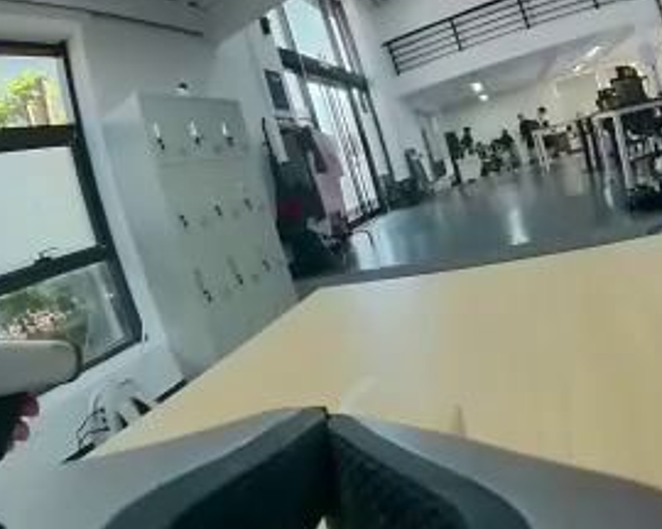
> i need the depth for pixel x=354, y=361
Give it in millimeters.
Roughly 549 millimeters.
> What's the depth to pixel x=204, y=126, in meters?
2.119 meters, roughly.
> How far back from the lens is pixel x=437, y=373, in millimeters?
450 millimeters from the camera.
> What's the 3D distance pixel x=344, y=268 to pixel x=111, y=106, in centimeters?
They're about 207.3 centimeters apart.
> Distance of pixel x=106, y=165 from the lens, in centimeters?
It's roughly 204.1 centimeters from the lens.
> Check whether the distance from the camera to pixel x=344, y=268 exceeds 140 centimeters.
yes
